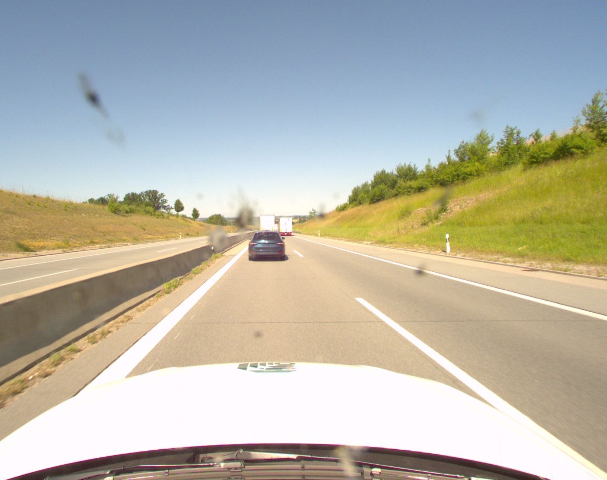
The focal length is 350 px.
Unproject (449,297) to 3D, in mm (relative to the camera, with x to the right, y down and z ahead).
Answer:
(3088, 1209, 8173)

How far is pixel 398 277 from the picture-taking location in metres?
11.3

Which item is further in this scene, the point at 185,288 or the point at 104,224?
the point at 104,224

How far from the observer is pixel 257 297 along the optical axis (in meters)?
7.96

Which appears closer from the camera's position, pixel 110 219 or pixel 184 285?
pixel 184 285

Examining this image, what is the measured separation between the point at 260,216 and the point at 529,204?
43453mm

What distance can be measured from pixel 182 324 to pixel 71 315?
1.65 m

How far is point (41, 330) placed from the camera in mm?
4123

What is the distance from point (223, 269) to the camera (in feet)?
43.7

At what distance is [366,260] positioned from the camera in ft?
57.0

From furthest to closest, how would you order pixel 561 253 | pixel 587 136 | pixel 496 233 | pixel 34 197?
pixel 34 197, pixel 587 136, pixel 496 233, pixel 561 253

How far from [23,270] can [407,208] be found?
3652 centimetres

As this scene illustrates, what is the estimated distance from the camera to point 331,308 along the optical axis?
6.88m

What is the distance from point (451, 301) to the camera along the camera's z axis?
768 cm

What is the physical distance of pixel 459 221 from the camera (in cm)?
2703

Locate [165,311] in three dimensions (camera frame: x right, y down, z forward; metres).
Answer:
(-2.60, 1.31, 6.34)

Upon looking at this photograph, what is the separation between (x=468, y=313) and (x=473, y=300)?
133 centimetres

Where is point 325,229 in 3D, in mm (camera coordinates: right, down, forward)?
(4198, -2322, 79549)

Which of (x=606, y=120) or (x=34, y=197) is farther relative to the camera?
(x=34, y=197)

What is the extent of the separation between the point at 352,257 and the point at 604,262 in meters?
9.39

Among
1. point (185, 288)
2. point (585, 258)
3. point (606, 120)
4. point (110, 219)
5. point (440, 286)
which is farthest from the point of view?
point (110, 219)

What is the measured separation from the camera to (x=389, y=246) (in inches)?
1160

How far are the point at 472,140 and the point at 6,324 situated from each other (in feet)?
160
